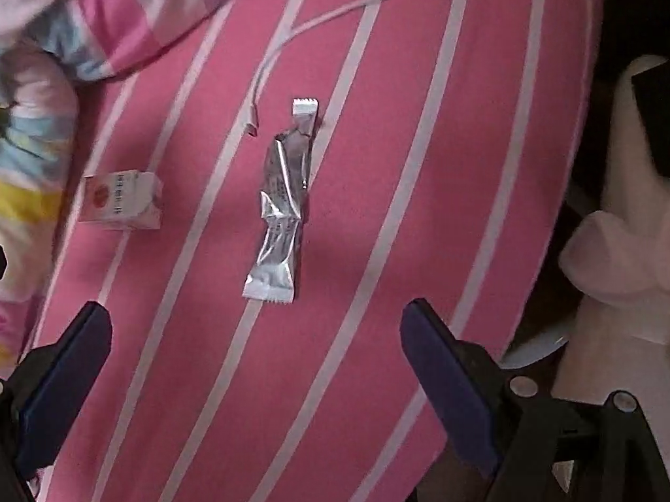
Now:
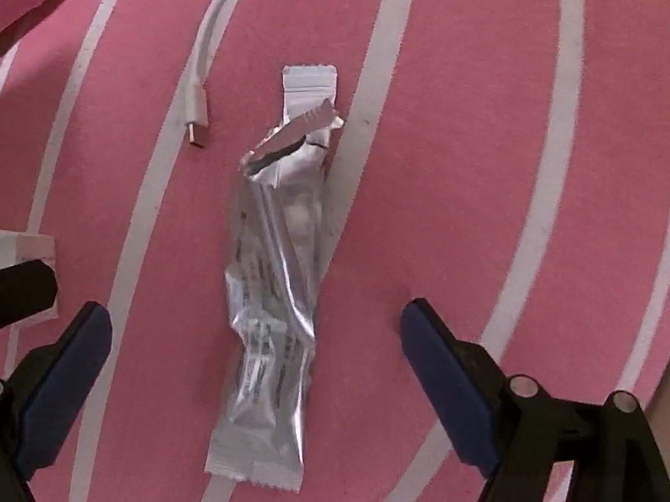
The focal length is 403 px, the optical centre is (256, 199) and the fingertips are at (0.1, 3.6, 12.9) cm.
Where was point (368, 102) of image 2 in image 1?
[332, 114]
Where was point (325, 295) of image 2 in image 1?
[308, 202]
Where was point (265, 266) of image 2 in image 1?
[280, 186]
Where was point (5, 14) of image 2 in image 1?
[136, 56]
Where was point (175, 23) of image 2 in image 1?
[239, 74]
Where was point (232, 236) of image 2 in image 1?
[266, 175]
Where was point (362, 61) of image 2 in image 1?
[330, 96]
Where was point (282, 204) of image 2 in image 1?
[287, 153]
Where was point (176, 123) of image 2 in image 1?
[240, 125]
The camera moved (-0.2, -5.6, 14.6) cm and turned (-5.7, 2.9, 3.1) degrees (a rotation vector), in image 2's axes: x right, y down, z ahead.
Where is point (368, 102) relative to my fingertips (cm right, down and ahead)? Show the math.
Same point in image 1: (332, 114)
Lens distortion: small
With the camera's turn undone = (332, 114) rotated by (5.7, -2.9, -3.1) degrees = (307, 68)
Shift in x = 307 - 368 = -61 px
Pixels from centre = 307 - 256 = 51 px
Depth = (focal length * move right - pixels from centre * move ahead) / shift = (403 * (-0.2) - 51 * 14.6) / (-61) = (-80.6 - 744.6) / (-61) = -825.2 / (-61) = 13.5 cm
Right of the camera ≈ 3.9 cm
Down from the camera ≈ -3.4 cm
From the fingertips = (right, down, depth) - fingertips = (3.9, -3.4, 13.5) - (0.1, 3.6, 12.9) = (3.8, -7.0, 0.6) cm
Between the fingers? no
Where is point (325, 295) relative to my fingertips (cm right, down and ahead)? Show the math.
Same point in image 1: (308, 202)
Lens distortion: small
With the camera's turn undone = (308, 202) rotated by (5.7, -2.9, -3.1) degrees = (287, 160)
Shift in y = 160 - 295 = -135 px
Pixels from centre = 160 - 199 = -39 px
Depth = (focal length * move down - pixels from centre * move ahead) / shift = (403 * (-5.6) - (-39) * 14.6) / (-135) = (-2256.8 - (-569.4)) / (-135) = -1687.4 / (-135) = 12.5 cm
Right of the camera = (x - centre x) * depth / focal length = (325 - 256) * 12.5 / 403 = 2.1 cm
Down from the camera = (y - centre y) * depth / focal length = (295 - 199) * 12.5 / 403 = 3.0 cm
From the fingertips = (right, down, depth) - fingertips = (2.1, 3.0, 12.5) - (0.1, 3.6, 12.9) = (2.0, -0.6, -0.4) cm
Between the fingers? maybe
